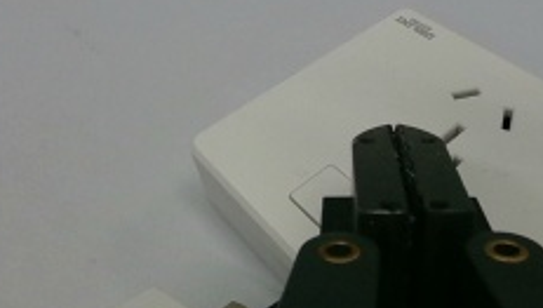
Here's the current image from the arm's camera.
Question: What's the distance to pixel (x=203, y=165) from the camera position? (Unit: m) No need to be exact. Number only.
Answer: 0.14

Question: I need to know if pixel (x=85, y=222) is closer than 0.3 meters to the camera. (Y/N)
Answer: Y

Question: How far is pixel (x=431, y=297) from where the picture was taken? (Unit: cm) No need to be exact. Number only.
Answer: 8

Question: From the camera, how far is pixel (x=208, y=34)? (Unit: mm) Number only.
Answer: 210

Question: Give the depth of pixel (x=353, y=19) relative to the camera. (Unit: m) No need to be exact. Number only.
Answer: 0.20

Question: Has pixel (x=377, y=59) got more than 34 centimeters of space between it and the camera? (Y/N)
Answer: N

